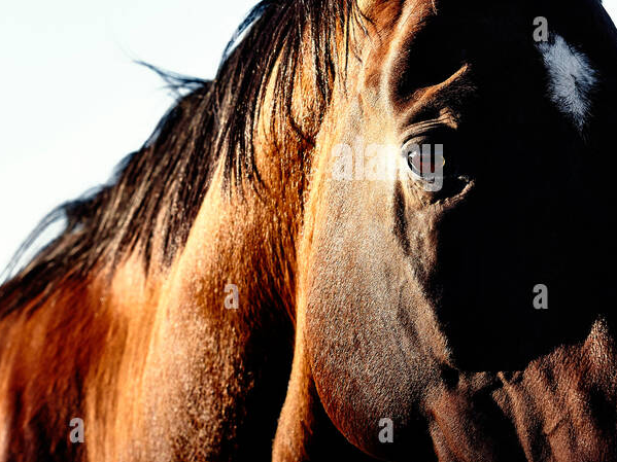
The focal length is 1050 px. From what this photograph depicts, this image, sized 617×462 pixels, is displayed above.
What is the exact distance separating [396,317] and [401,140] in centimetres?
39

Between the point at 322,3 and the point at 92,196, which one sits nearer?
the point at 322,3

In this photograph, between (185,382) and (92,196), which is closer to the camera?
(185,382)

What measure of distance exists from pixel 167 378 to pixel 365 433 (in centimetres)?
62

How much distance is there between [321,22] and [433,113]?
0.57 metres

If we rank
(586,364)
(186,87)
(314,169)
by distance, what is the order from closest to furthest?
(586,364)
(314,169)
(186,87)

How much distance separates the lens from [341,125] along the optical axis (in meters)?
2.50

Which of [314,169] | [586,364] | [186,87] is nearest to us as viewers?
[586,364]

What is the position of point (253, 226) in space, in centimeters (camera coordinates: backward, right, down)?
(-265, -14, -1)

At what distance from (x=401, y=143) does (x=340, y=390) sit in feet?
1.85

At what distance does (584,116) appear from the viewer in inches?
84.3

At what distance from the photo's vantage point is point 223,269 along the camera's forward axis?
105 inches

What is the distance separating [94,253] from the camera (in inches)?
130

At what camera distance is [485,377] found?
2.17m

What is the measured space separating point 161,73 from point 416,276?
1.54 metres

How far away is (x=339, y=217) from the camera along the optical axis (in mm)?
2433

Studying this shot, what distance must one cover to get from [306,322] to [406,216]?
1.21 feet

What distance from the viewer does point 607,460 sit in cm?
195

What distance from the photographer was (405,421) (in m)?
2.27

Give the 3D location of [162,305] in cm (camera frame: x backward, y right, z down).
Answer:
(-284, -39, 20)

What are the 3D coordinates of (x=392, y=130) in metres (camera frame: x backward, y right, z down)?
(-2.33, 0.19, -0.23)

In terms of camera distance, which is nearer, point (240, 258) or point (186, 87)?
point (240, 258)

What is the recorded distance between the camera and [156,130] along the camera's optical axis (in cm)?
328
